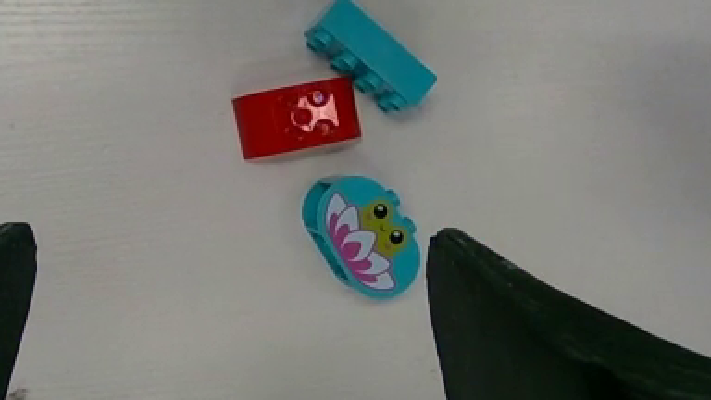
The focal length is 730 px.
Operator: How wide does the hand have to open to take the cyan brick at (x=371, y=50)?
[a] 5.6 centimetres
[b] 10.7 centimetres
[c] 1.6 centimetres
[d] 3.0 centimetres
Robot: d
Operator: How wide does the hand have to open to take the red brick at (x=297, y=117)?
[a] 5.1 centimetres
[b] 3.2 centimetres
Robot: b
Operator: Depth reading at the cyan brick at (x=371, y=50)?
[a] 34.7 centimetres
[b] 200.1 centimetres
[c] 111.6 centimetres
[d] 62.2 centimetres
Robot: a
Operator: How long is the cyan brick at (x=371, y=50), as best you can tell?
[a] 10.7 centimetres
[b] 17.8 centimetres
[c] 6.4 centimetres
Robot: c
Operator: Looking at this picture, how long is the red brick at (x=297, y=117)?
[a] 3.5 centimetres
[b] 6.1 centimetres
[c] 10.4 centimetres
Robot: b
